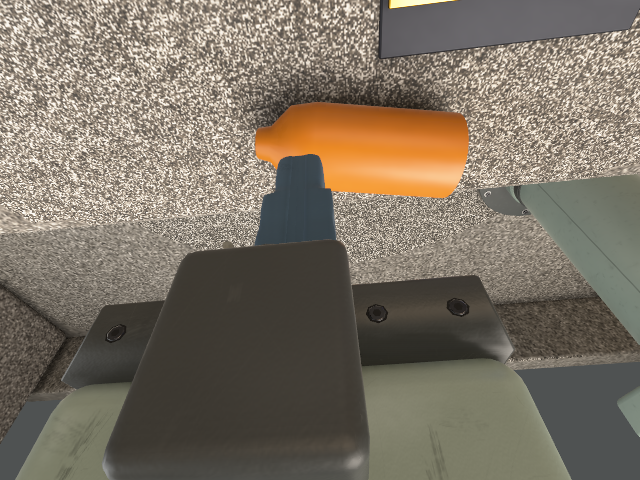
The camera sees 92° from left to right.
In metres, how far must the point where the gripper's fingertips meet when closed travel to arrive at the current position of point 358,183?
0.09

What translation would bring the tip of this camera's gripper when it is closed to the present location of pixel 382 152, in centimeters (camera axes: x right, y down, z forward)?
(5.3, -3.2, 6.6)

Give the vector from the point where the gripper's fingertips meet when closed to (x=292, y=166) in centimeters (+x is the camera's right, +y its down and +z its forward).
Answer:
(-0.4, -0.3, -1.7)

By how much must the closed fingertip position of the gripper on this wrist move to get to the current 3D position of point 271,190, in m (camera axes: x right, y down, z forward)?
(-0.041, -0.020, 0.160)

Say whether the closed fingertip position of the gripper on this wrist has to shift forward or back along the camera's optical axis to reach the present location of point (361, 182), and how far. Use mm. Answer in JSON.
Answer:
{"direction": "forward", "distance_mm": 81}

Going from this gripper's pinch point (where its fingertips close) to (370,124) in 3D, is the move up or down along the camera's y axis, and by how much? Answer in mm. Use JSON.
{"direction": "up", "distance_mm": 52}

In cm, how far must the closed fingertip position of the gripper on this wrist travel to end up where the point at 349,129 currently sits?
8.5

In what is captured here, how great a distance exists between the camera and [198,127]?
0.881ft

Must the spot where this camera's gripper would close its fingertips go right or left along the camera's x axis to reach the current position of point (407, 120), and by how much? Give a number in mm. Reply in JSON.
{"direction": "right", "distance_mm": 72}

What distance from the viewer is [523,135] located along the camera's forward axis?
11.06 inches

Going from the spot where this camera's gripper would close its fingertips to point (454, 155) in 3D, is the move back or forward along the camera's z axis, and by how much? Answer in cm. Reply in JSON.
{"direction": "forward", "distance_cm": 6.8}

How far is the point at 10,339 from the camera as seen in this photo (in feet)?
5.27

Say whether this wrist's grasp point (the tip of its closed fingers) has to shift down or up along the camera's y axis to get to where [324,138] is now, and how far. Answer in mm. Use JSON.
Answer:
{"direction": "up", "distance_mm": 41}

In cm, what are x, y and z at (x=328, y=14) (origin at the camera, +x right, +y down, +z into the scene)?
(0.6, -15.7, 21.5)

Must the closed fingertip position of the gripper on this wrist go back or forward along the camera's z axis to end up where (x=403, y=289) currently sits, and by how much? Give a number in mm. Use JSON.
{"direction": "back", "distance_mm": 82}

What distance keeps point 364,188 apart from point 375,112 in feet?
0.18

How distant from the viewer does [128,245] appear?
4.733 feet

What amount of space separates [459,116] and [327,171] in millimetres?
107

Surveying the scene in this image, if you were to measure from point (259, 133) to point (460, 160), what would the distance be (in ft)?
0.49

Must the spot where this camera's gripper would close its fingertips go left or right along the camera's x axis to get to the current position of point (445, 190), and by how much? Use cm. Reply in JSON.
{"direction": "right", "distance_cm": 10.6}
